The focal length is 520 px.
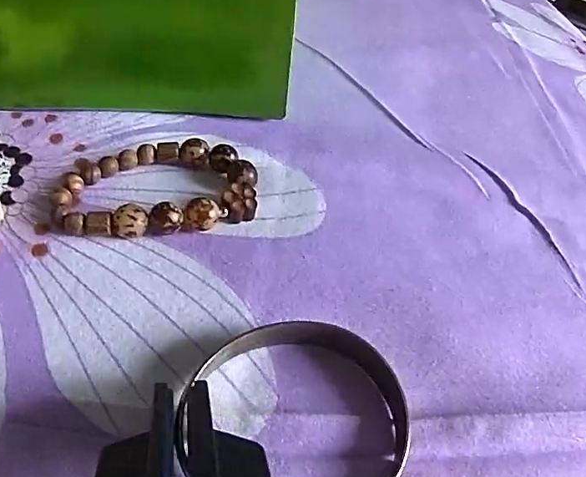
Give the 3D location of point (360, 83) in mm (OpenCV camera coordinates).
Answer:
(37, -80, 259)

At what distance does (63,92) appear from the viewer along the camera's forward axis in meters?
0.206

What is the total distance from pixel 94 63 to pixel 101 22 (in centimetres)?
2.0

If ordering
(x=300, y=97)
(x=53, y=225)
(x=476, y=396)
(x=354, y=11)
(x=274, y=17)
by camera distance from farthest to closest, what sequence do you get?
1. (x=354, y=11)
2. (x=300, y=97)
3. (x=274, y=17)
4. (x=53, y=225)
5. (x=476, y=396)

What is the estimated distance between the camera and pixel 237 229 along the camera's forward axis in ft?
0.579

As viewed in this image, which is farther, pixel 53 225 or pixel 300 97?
pixel 300 97

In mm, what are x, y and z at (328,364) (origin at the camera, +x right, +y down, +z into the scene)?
(11, 36, 145)

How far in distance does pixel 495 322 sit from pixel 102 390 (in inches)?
4.97

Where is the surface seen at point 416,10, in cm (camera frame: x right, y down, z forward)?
(10.0, -17.0, 35.6)

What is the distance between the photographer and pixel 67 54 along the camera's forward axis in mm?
192

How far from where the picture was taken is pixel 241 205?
6.96 inches

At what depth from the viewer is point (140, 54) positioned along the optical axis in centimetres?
19.5

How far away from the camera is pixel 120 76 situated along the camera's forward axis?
0.203m

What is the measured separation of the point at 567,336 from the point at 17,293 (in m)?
0.188

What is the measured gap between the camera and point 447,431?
0.134 metres

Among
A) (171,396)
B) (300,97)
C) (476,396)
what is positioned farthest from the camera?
(300,97)

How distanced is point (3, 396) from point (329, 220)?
4.83 inches

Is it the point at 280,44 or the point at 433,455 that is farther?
the point at 280,44

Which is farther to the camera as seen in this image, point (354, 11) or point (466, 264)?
point (354, 11)

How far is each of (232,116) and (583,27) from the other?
7.676 feet

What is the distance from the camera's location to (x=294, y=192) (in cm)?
19.3

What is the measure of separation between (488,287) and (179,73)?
14.7 centimetres

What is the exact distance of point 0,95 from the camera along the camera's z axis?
203mm
